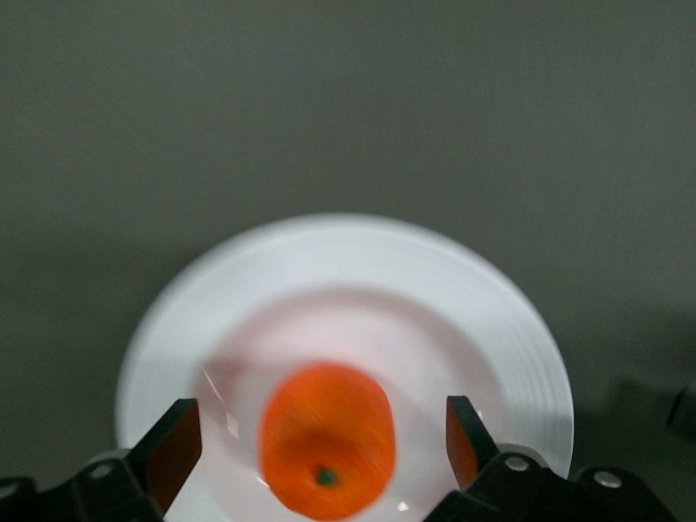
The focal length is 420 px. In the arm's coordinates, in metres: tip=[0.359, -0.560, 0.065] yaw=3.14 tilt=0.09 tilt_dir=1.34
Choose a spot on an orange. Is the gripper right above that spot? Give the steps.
Orange: at (327, 446)
Spot straight below the gripper: (331, 383)
Offset right in the image ≈ 0.000 m
Offset up in the image ≈ -0.020 m
Image right, in the arm's axes = (cos(yaw), sin(yaw)) = (cos(3.14), sin(3.14)) = (-1.000, 0.002)
Image up, in the arm's axes = (-sin(yaw), cos(yaw)) = (-0.002, -1.000)
Move = offset right × image right + offset up × image up = 0.000 × (-1.000, 0.002) + (-0.020) × (-0.002, -1.000) = (0.000, 0.020) m
Goal = tip + move = (0.359, -0.560) + (0.000, 0.020) = (0.359, -0.540) m
Distance to move = √(0.000² + 0.020²) = 0.02000 m
Lined up (within 0.02 m)? 0.02000 ≥ 0.02, so no
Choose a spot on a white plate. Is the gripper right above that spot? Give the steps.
White plate: at (377, 294)
Spot straight below the gripper: (331, 383)
Offset right in the image ≈ 0.024 m
Offset up in the image ≈ 0.040 m
Image right, in the arm's axes = (cos(yaw), sin(yaw)) = (cos(3.14), sin(3.14)) = (-1.000, 0.002)
Image up, in the arm's axes = (-sin(yaw), cos(yaw)) = (-0.002, -1.000)
Move = offset right × image right + offset up × image up = 0.024 × (-1.000, 0.002) + 0.040 × (-0.002, -1.000) = (-0.024, -0.040) m
Goal = tip + move = (0.359, -0.560) + (-0.024, -0.040) = (0.335, -0.600) m
Distance to move = √((-0.024)² + (-0.040)²) = 0.047 m
Lined up (within 0.02 m)? 0.047 ≥ 0.02, so no
